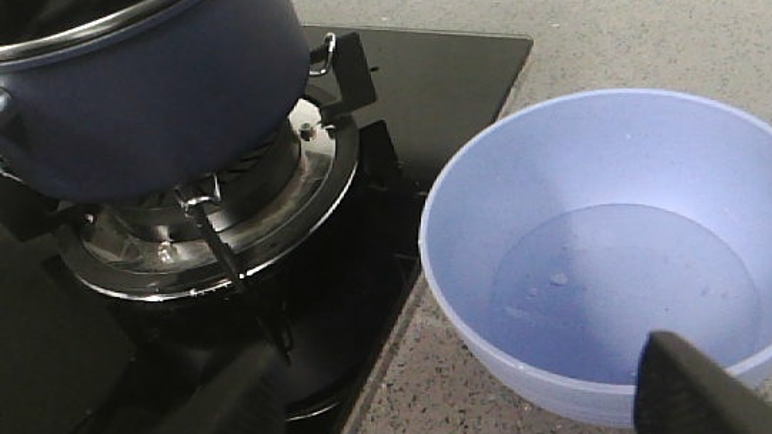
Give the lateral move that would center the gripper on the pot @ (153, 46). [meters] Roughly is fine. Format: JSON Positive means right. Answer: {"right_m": -0.12}
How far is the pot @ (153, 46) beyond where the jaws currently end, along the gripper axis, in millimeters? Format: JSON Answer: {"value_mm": 181}
